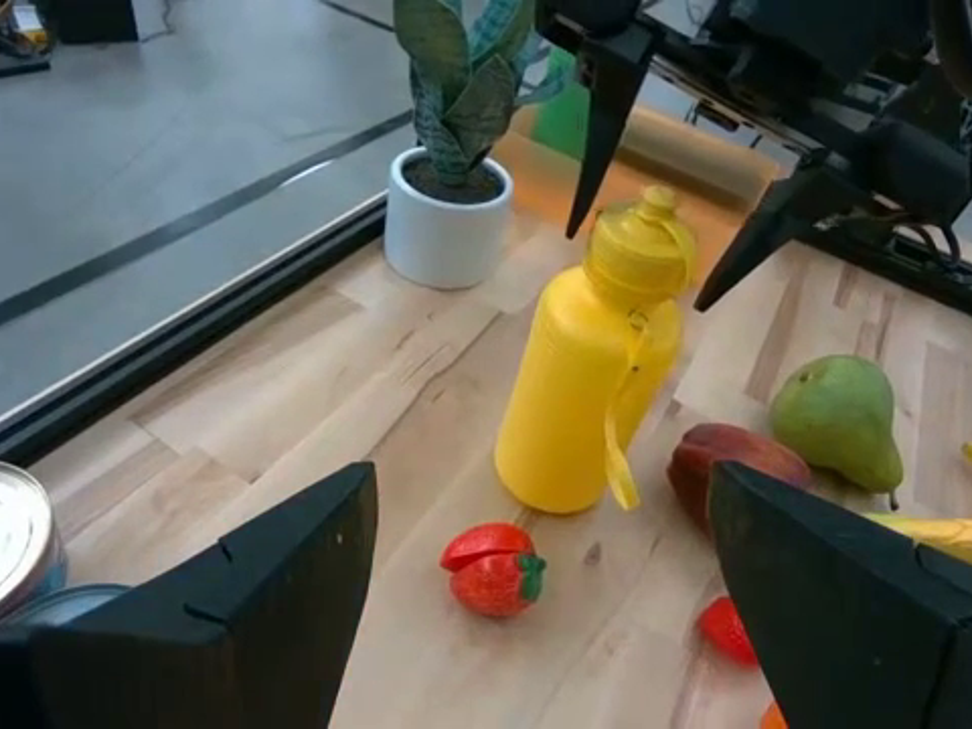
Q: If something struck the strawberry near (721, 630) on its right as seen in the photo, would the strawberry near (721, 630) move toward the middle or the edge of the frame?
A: the middle
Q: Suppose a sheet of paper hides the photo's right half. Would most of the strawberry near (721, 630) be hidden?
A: yes
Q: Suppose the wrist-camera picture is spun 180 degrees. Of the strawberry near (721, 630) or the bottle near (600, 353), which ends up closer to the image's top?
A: the strawberry
